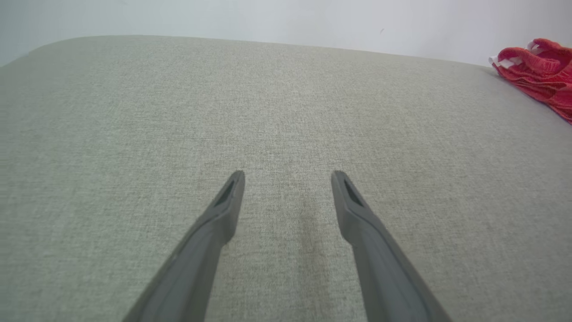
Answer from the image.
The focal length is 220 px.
Pixel (221, 107) closer than pixel (498, 311)?
no
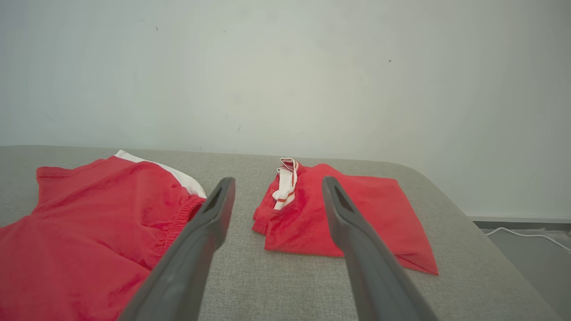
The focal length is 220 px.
Pixel (258, 144) closer than pixel (239, 21)?
no
